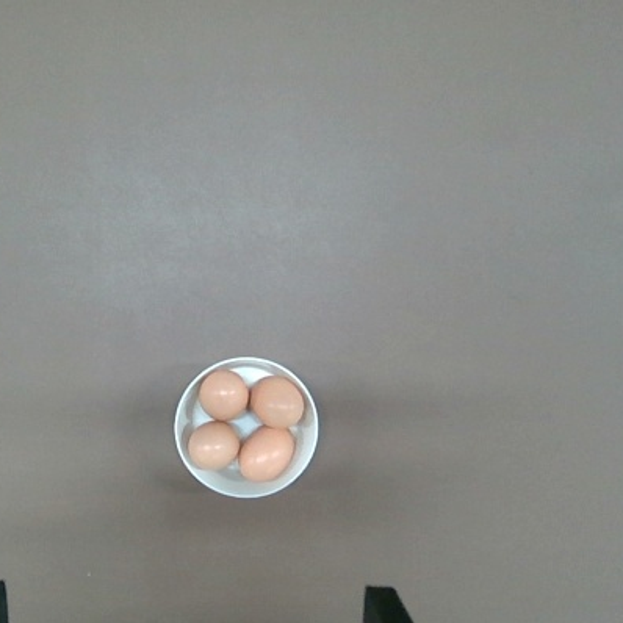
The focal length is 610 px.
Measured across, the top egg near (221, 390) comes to 4cm.
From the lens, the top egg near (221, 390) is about 49cm away.
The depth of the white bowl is 53cm.
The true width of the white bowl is 12cm.
